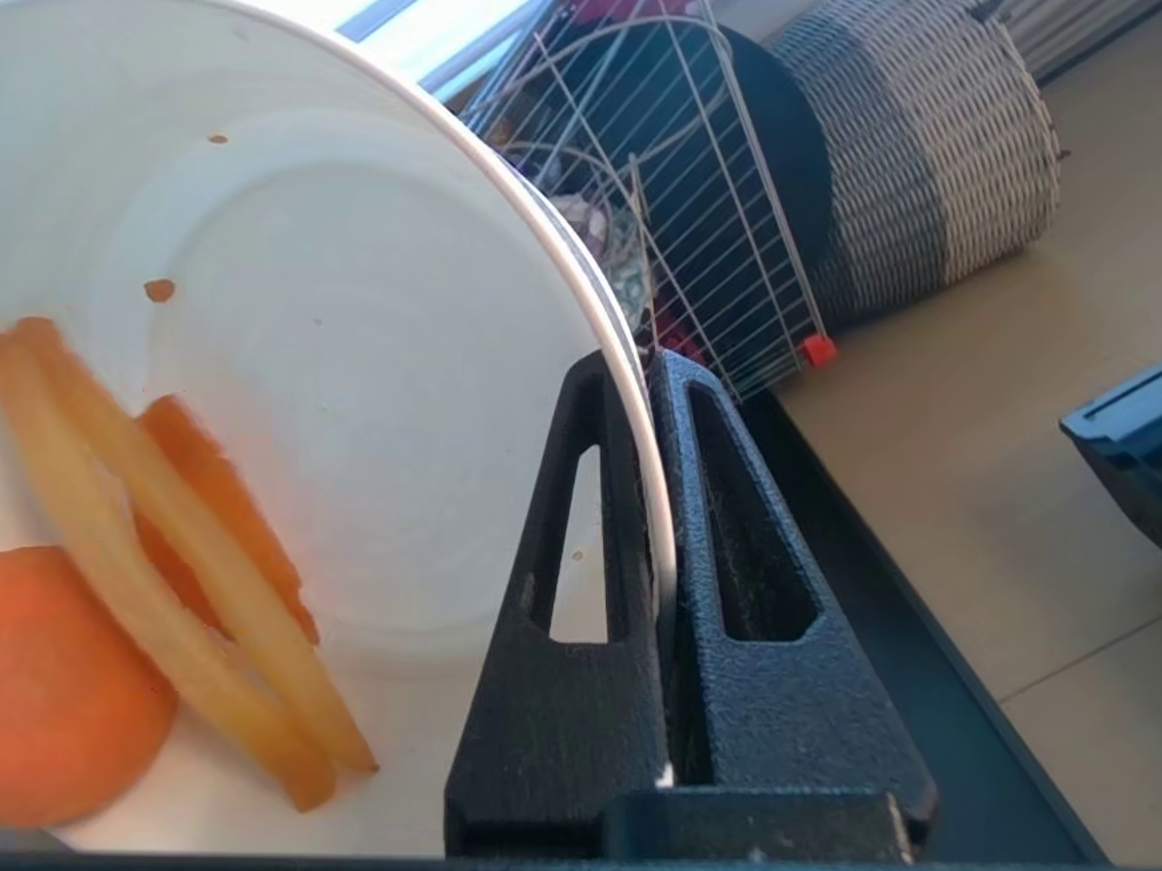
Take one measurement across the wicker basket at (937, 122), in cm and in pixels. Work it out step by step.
Real size ~ 24.3 cm
Opposite edges: (828, 146), (1042, 100)
Size in pixels = sqrt((1042 - 828)**2 + (146 - 100)**2) = 219 px
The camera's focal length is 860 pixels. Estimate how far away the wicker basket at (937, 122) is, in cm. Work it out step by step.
Depth = focal length * real size / size in pixels = 860 * 24.3 / 219 = 95.4 cm
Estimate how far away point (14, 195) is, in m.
0.118
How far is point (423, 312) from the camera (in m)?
0.135
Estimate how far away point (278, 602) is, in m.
0.151
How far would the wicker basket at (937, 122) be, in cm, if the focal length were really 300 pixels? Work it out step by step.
Depth = focal length * real size / size in pixels = 300 * 24.3 / 219 = 33.3 cm
